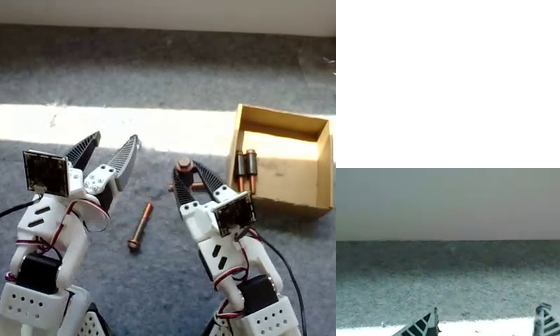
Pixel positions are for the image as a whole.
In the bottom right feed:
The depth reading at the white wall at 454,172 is 445 mm.
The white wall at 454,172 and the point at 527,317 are 231 mm apart.
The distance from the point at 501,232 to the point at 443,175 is 145 mm.
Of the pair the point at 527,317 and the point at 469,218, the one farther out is the point at 469,218.
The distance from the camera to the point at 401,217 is 469 mm.
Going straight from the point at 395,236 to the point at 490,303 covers 197 mm.
